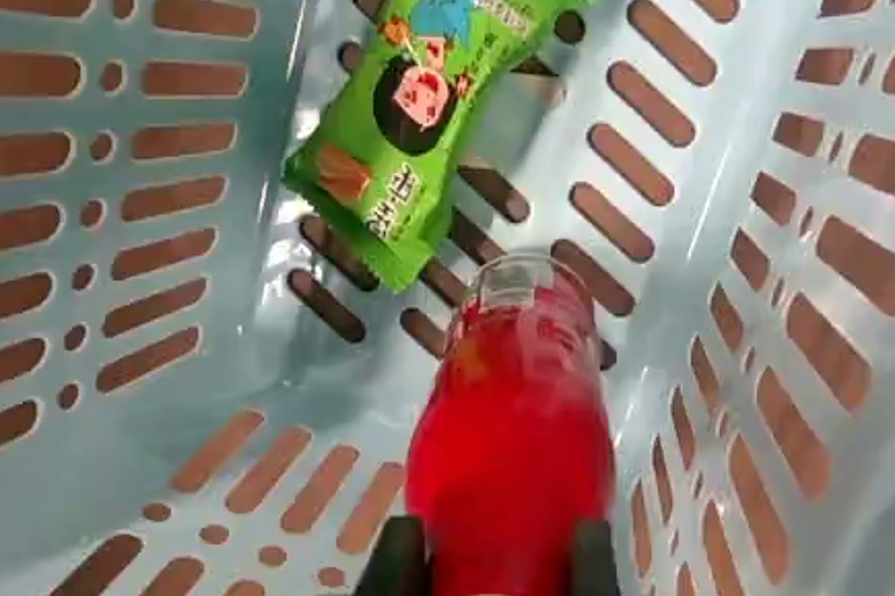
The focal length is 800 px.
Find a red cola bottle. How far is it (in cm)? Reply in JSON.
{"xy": [504, 458], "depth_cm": 16.2}
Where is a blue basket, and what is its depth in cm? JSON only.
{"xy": [69, 48], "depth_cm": 19.1}
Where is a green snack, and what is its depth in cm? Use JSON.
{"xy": [438, 77], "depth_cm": 24.3}
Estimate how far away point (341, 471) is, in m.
0.284
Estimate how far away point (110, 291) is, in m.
0.238
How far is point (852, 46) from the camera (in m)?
0.203
